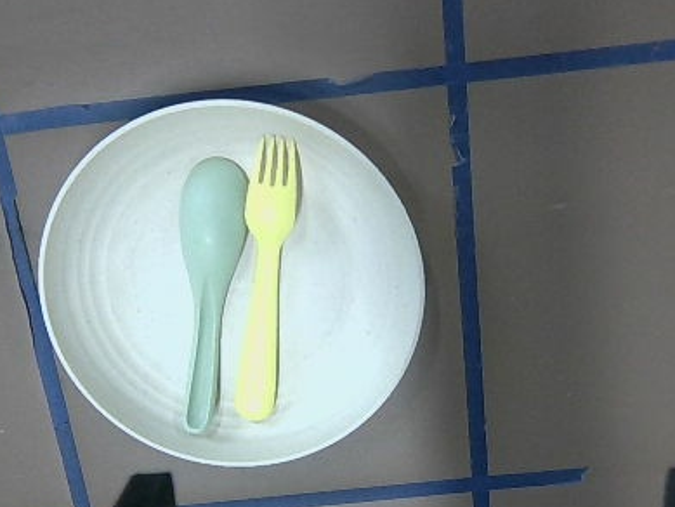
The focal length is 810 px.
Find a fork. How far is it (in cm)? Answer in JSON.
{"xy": [264, 297], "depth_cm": 43.4}
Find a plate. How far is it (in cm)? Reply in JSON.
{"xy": [349, 322], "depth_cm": 44.9}
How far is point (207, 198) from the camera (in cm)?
41.6
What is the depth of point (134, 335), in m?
0.46
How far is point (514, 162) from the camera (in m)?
0.43
